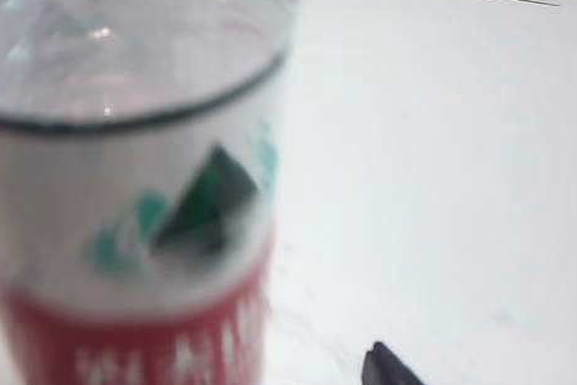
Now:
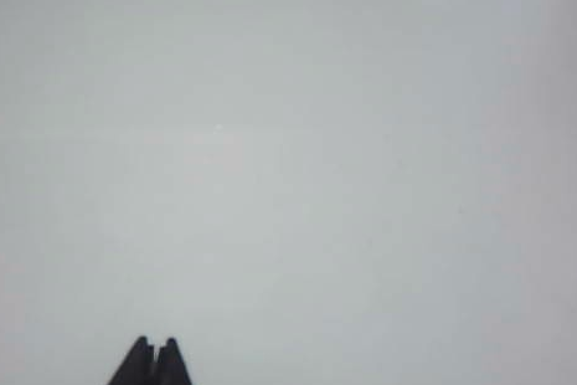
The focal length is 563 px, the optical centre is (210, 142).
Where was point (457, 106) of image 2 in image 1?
out of view
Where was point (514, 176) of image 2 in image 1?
out of view
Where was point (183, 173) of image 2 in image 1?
out of view
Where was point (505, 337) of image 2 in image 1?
out of view
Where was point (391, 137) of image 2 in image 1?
out of view
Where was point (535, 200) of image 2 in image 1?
out of view
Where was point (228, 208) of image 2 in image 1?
out of view
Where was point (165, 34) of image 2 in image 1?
out of view
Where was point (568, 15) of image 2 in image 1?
out of view
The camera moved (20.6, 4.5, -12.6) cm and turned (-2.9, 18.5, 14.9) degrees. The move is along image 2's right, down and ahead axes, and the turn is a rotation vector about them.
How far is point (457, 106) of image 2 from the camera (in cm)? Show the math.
In image 1: out of view, so can't triangulate
Depth by eye ≈ 35.0 cm
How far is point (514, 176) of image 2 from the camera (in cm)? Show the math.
In image 1: out of view, so can't triangulate
Depth by eye ≈ 29.8 cm
